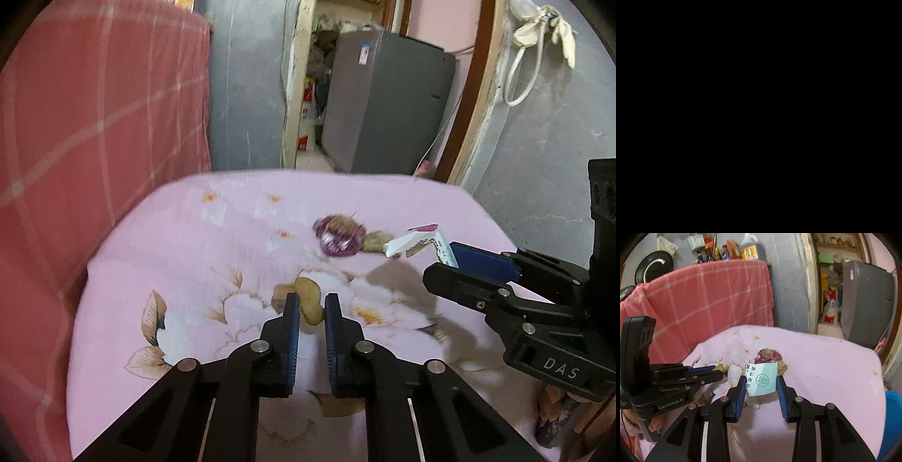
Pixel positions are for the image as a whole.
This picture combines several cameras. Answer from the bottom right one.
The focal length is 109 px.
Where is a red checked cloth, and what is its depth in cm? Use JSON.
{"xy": [711, 300], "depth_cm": 29.0}
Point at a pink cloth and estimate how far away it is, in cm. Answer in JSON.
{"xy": [822, 374], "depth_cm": 14.2}
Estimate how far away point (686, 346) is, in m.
0.28
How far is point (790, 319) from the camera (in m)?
0.67
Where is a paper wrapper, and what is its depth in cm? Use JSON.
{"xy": [762, 377], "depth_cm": 11.5}
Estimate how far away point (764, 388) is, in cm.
11.1
